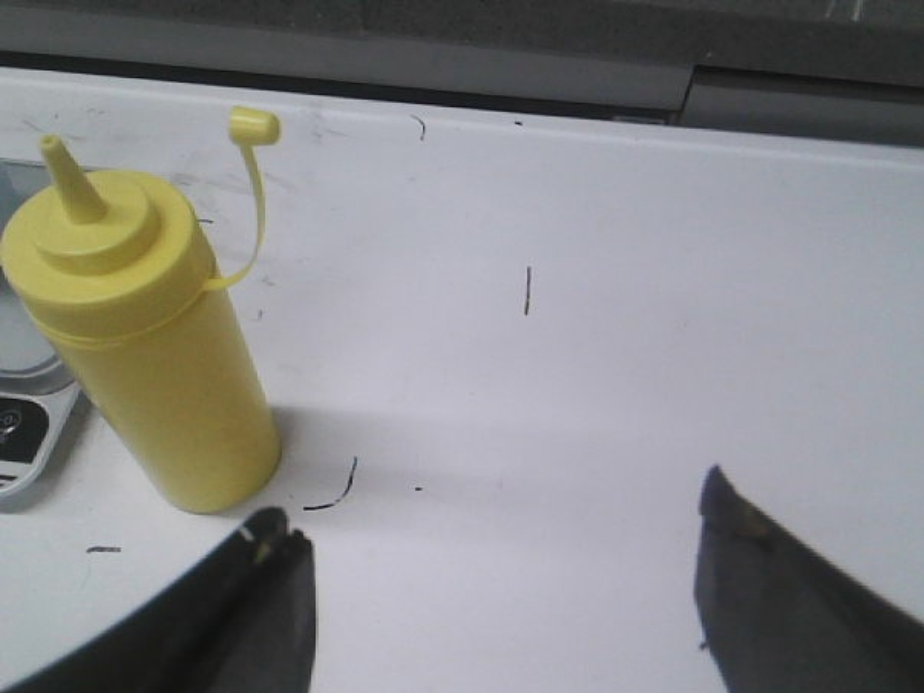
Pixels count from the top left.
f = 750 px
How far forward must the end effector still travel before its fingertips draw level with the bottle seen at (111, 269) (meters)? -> About 0.130 m along the axis.
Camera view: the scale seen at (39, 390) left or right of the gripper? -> The scale seen at (39, 390)? left.
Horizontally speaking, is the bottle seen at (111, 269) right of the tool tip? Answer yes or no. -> no
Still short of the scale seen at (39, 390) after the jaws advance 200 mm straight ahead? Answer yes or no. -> yes
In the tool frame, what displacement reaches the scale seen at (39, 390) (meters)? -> Go 0.218 m to the left, 0.075 m down and 0.240 m forward.
